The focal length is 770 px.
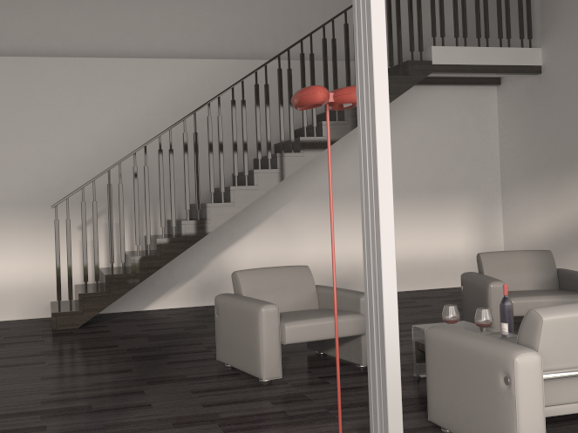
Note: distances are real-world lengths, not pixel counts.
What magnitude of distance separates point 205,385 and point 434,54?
546 centimetres

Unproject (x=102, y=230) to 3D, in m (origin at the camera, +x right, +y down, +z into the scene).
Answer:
(-2.18, 0.16, 8.97)

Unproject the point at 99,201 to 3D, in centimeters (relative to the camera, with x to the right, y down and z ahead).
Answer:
(-221, -17, 896)

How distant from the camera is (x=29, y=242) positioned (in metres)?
8.72

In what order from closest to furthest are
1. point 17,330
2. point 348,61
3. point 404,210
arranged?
point 17,330
point 348,61
point 404,210

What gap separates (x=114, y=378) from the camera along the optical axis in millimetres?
5566

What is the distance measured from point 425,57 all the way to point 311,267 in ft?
9.62

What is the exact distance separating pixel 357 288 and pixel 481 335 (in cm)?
618

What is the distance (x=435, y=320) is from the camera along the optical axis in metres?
7.74

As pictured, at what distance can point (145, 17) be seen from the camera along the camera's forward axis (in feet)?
33.1

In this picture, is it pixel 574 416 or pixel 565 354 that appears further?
pixel 574 416

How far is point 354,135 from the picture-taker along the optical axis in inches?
391

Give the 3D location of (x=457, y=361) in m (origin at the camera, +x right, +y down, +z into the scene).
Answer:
(0.82, 0.71, 3.85)

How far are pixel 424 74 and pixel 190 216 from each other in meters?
3.25

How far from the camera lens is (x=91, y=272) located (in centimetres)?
894

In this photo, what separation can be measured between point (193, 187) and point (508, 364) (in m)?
6.30

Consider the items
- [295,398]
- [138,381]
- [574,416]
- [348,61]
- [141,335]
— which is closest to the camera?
[574,416]

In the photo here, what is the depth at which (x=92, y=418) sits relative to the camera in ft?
14.9

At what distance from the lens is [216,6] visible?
10.4m

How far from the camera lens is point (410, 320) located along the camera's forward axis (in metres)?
7.78

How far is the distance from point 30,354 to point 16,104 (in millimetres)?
3327

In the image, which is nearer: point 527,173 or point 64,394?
point 64,394
